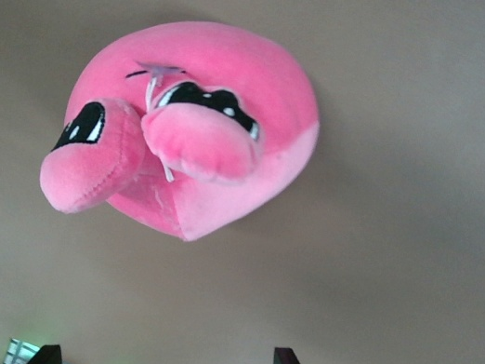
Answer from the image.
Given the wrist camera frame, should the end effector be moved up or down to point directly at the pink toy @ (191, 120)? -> Camera frame says up.
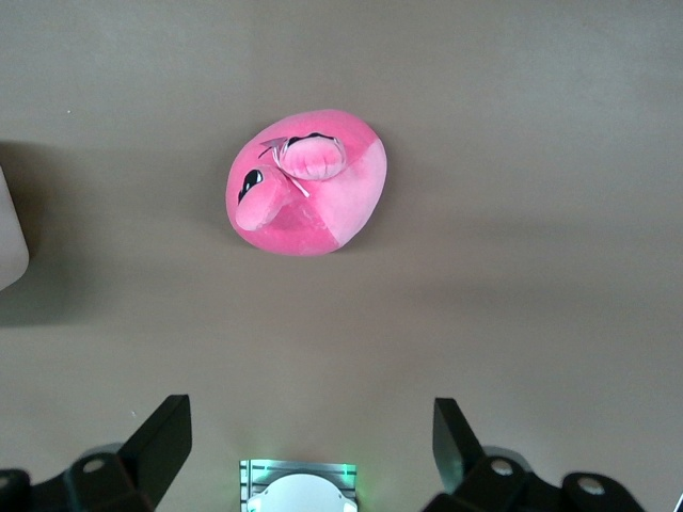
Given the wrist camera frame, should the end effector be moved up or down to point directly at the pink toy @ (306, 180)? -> Camera frame says up.
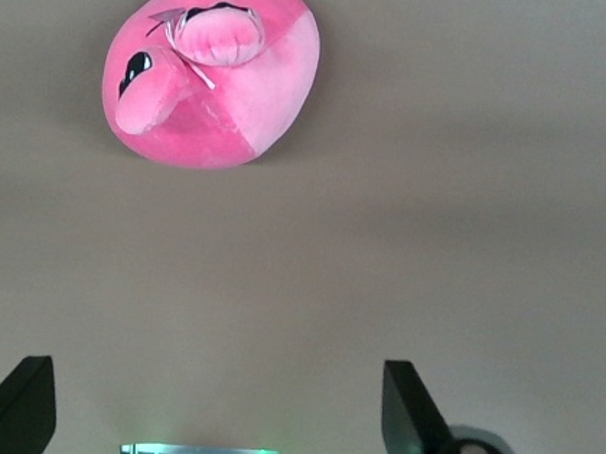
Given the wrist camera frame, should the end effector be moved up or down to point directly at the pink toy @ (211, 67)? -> Camera frame says up.
